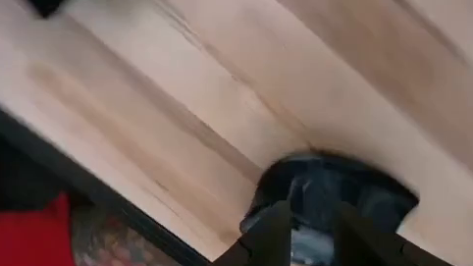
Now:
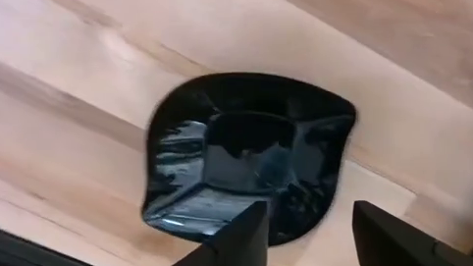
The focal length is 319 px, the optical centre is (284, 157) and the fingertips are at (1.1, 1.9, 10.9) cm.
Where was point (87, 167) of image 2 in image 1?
[202, 175]
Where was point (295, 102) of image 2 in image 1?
[370, 188]
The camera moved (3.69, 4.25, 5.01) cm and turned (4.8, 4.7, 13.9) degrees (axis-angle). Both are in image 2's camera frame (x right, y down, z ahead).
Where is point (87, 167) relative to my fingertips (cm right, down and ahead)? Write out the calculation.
Same point in image 1: (202, 175)
Lens distortion: small
Corrected for the turn = (202, 175) rotated by (-4.8, -4.7, -13.9) degrees = (183, 226)
Disparity in x = 183 - 87 = 96 px
Pixels from centre = 183 - 284 = -101 px
Depth = (focal length · move right - pixels from centre · move ahead) / disparity = (319 · 3.69 - (-101) · 5.01) / 96 = (1177.11 - (-506.01)) / 96 = 1683.12 / 96 = 17.5 cm
Right of the camera = (x - centre x) · depth / focal length = (87 - 284) · 17.5 / 319 = -10.8 cm
Down from the camera = (y - centre y) · depth / focal length = (167 - 157) · 17.5 / 319 = 0.5 cm
From the fingertips = (right, down, depth) - fingertips = (-10.8, 0.5, 17.5) - (1.1, 1.9, 10.9) = (-11.9, -1.4, 6.6) cm
Would closing now pinch that exact spot? no
